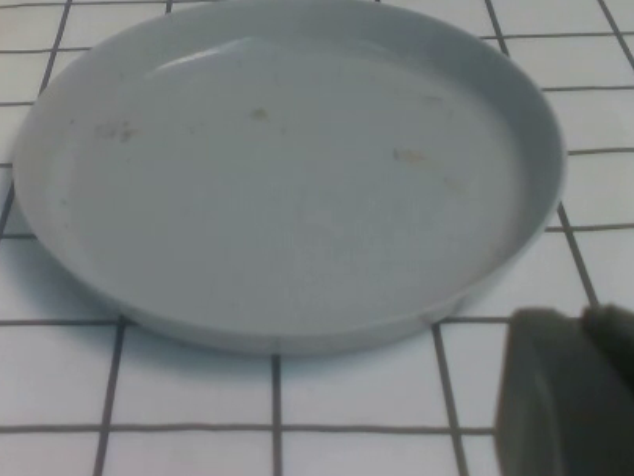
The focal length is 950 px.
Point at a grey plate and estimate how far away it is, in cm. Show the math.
Pixel: (269, 173)
Edges: (14, 175), (562, 175)
Apparent size = 562 - 14 = 548 px
Real size ≈ 18.3 cm
Depth = focal length * real size / apparent size = 950 * 18.3 / 548 = 31.7 cm
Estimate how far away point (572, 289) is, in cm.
29.6
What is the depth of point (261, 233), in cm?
32.0
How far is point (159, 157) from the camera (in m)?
0.354
